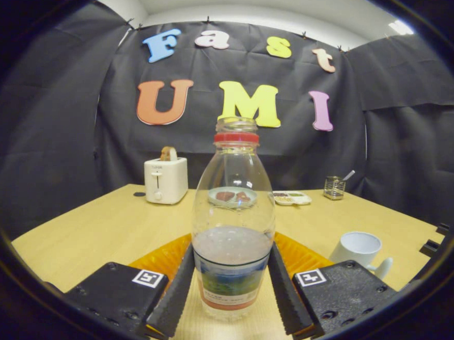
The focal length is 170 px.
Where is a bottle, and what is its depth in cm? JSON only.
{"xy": [233, 224], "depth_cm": 10.0}
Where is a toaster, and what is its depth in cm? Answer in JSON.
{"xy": [166, 180], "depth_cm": 52.7}
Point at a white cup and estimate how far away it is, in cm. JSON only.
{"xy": [358, 247], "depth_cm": 15.7}
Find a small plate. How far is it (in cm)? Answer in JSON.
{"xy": [232, 196], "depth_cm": 10.2}
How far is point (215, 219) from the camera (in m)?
0.10
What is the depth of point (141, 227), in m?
0.35
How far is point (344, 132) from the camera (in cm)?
91.7
